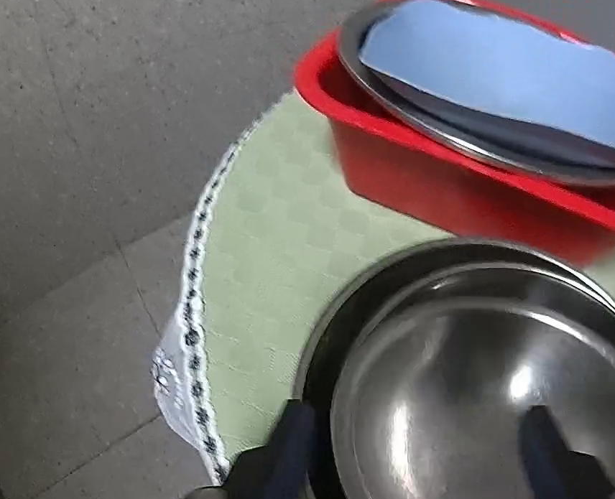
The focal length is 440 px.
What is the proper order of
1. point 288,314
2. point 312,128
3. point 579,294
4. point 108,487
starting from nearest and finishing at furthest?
point 579,294
point 288,314
point 312,128
point 108,487

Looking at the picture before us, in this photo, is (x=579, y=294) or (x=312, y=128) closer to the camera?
(x=579, y=294)

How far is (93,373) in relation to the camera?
104.6cm

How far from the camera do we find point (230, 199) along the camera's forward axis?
0.28 metres

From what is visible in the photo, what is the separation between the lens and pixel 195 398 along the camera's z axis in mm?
201

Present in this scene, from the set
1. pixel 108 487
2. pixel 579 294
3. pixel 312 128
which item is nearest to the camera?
pixel 579 294

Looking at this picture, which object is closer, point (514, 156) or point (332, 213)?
point (514, 156)

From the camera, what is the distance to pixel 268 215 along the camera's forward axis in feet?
0.88

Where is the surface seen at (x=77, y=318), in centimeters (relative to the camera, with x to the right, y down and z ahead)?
(-67.6, 17.3, 114.0)

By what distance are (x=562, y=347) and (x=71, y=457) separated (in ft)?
3.73

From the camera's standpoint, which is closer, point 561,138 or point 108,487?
point 561,138

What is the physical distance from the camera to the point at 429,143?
0.20m

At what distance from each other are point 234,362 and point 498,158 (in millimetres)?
161

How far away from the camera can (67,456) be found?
2.987ft

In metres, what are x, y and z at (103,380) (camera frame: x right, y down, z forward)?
(-0.552, 0.315, 1.035)

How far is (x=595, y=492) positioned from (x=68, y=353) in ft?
4.17

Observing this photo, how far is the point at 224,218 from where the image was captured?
0.875 feet

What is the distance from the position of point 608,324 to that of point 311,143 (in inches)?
8.73

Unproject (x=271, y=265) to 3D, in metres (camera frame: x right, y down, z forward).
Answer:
(-0.020, 0.009, 0.247)

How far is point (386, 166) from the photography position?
0.788 feet

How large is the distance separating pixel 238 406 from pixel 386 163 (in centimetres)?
14.8

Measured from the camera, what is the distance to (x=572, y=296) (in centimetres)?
16.3
